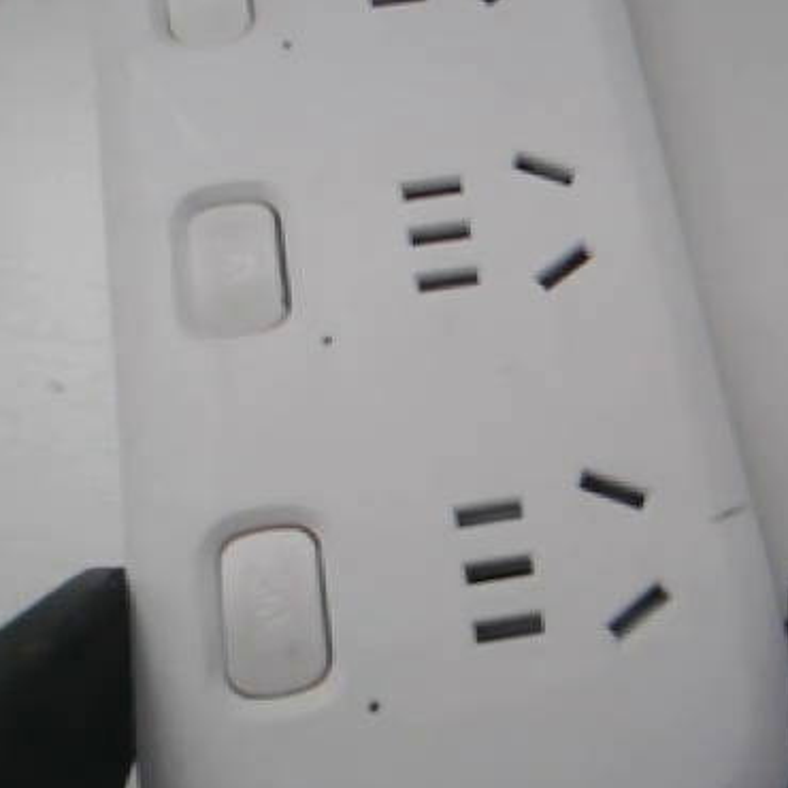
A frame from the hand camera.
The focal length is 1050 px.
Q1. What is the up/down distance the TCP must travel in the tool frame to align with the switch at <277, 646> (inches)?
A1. 0.4 inches up

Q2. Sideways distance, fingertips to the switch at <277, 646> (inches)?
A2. 0.8 inches to the left

